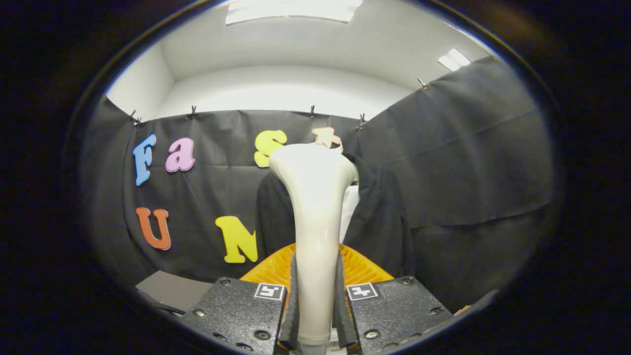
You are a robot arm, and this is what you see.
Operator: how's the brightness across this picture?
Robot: the middle is well lit, but the corners are completely dark.
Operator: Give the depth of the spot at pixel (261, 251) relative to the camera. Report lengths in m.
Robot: 0.353 m
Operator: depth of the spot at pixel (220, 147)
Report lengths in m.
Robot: 0.725 m
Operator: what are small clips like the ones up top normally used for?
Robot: holding things in place
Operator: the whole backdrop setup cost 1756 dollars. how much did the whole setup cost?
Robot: it cost 1756 dollars.
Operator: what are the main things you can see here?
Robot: colorful letters, black curtains, a white handle-like object, gripper fingers
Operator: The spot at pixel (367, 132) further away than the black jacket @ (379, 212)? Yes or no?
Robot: yes
